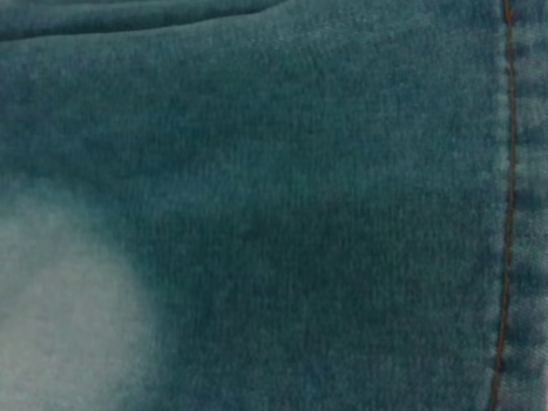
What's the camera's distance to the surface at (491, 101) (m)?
0.218
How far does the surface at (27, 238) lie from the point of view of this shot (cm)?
26.0
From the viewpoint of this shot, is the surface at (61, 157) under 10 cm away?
no
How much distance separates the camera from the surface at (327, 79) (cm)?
23.1
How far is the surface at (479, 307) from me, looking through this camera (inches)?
8.0
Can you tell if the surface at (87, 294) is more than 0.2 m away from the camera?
yes
